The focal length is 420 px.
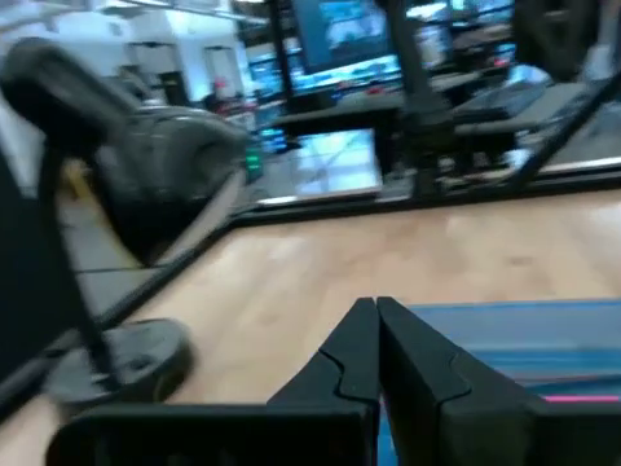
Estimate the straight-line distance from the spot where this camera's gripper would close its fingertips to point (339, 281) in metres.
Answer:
0.410

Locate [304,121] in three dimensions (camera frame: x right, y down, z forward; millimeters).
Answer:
(-16, -331, 1246)

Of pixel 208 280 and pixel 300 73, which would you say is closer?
pixel 208 280

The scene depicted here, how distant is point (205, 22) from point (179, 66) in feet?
1.875

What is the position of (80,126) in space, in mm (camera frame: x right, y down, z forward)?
(-153, -71, 287)

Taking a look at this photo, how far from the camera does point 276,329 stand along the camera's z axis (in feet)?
1.463

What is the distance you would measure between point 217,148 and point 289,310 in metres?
0.234

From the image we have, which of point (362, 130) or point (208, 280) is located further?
point (362, 130)

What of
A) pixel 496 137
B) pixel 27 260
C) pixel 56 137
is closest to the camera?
pixel 56 137

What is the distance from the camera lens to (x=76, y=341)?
458 millimetres

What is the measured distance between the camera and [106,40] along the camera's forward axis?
4.555 metres

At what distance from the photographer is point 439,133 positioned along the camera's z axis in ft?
2.122

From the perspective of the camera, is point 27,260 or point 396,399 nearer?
point 396,399

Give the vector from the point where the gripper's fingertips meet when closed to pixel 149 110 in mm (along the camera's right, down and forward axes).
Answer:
(-130, -107, 195)

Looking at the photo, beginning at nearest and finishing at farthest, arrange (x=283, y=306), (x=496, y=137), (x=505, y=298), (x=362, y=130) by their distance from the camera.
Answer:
(x=505, y=298)
(x=283, y=306)
(x=496, y=137)
(x=362, y=130)

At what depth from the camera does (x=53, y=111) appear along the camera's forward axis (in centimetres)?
28.0

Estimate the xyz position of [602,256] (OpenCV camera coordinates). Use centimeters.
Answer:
(31.7, 2.6, 43.5)

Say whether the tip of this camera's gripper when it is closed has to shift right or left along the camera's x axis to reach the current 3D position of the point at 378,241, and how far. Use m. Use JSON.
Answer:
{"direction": "right", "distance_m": 0.084}

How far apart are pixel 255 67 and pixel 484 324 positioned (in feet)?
17.072

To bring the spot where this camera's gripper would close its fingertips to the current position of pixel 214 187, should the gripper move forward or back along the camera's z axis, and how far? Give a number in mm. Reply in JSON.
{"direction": "forward", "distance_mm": 183}

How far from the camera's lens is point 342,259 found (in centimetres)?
57.8

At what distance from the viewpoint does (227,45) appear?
4.921 m

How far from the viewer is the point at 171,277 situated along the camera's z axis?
0.644 metres

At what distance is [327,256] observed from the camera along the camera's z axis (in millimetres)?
598

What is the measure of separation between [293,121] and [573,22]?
0.985 meters

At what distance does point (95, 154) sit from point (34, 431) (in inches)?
10.23
